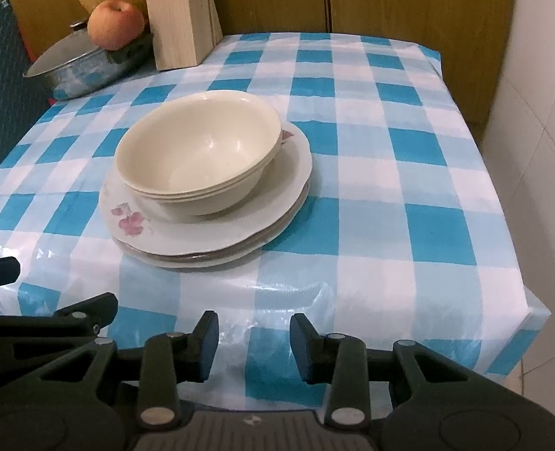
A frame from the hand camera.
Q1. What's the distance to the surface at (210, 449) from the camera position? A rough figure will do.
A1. 4 centimetres

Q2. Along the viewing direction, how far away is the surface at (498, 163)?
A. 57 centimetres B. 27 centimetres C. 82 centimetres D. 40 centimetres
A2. A

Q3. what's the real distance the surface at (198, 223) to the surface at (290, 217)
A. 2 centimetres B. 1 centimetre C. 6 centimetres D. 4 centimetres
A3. C

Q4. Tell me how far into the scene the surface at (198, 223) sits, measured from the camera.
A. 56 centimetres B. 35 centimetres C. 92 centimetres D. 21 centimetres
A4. D

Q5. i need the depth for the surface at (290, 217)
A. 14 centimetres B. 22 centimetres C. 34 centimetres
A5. B

